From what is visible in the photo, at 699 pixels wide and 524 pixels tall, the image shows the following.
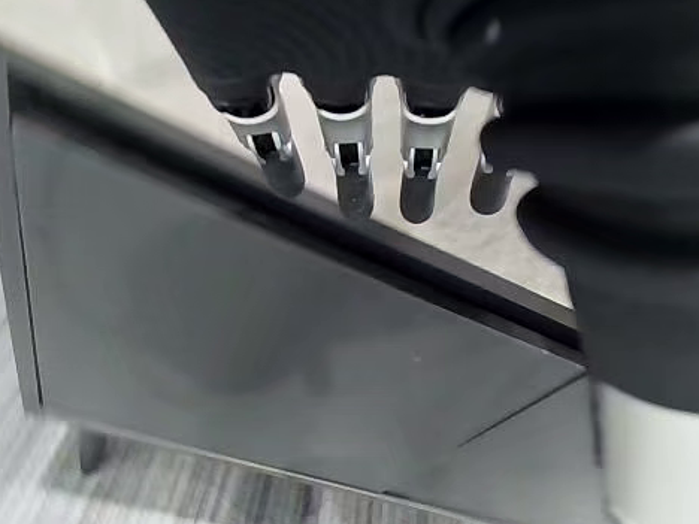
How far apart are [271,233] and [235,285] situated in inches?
2.39

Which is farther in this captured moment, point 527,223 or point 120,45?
point 120,45

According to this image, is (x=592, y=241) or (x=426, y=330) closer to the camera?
(x=592, y=241)

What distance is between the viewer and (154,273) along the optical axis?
35.3 centimetres

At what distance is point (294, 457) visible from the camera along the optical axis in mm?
581

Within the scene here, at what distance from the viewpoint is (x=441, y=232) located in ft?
1.010

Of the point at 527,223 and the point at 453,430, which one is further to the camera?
the point at 453,430

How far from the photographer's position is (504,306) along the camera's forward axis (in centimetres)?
35.1

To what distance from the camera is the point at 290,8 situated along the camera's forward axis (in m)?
0.074

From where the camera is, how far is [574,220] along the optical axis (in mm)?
68

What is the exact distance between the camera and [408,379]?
426 millimetres

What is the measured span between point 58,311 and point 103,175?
162 millimetres

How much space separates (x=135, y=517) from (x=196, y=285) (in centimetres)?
47.7

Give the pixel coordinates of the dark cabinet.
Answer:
[253,330]

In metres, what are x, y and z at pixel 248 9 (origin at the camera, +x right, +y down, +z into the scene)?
(-0.015, -0.039, 0.076)

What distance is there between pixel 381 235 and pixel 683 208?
0.855 ft

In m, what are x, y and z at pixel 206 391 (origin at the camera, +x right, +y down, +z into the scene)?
(-0.139, 0.129, 0.470)

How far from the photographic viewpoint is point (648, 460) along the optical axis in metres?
0.092
